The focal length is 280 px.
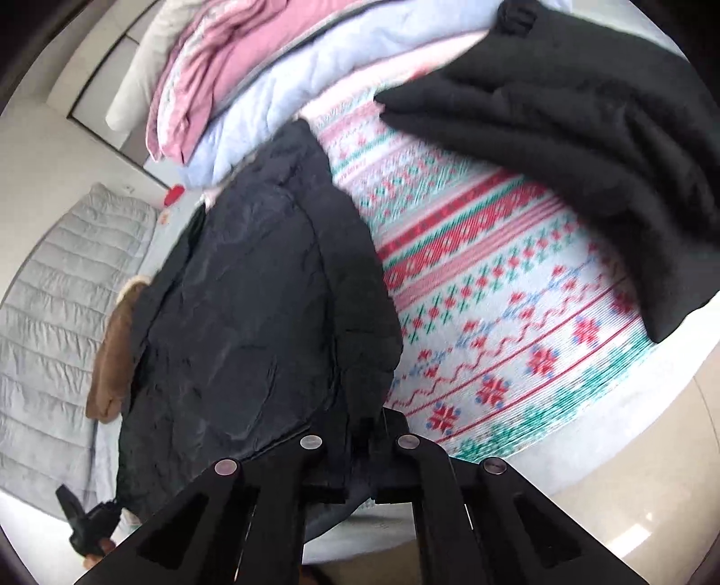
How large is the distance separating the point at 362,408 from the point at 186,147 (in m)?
0.65

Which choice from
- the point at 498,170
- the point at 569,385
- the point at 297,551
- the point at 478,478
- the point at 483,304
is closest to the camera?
the point at 297,551

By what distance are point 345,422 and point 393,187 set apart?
0.683ft

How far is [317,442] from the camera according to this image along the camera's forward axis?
0.265 ft

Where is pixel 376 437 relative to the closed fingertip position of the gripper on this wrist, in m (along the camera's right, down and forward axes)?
(0.004, 0.005, -0.041)

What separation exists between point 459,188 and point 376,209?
0.07 m

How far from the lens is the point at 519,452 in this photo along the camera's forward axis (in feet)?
0.34

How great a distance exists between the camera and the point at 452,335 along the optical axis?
147mm

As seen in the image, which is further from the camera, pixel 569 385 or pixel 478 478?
pixel 569 385

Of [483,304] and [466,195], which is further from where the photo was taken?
[466,195]

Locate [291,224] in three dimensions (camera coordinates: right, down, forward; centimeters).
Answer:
(-6.9, -9.0, 26.3)

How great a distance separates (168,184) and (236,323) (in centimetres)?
249.5

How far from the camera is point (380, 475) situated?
0.07m

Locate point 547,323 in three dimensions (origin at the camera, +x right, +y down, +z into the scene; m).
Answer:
(0.095, 0.004, 0.118)

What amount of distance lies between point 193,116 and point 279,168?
0.33 metres

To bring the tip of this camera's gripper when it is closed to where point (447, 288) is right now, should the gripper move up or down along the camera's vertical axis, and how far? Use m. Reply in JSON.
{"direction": "up", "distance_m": 0.053}

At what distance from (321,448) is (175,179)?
104.12 inches

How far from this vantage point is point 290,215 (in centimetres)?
27.3

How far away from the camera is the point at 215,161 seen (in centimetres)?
49.9

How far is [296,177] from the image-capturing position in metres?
0.31

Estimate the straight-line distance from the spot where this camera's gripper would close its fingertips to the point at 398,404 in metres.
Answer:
0.03

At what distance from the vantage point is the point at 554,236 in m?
0.13

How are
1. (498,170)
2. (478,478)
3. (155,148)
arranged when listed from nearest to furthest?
(478,478) → (498,170) → (155,148)

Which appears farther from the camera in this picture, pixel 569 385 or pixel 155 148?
pixel 155 148

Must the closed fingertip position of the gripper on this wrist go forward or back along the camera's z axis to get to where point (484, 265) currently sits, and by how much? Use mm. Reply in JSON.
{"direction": "forward", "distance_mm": 24}

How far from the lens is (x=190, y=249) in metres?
0.42

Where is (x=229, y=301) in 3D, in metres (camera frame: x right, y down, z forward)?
(-0.137, -0.014, 0.268)
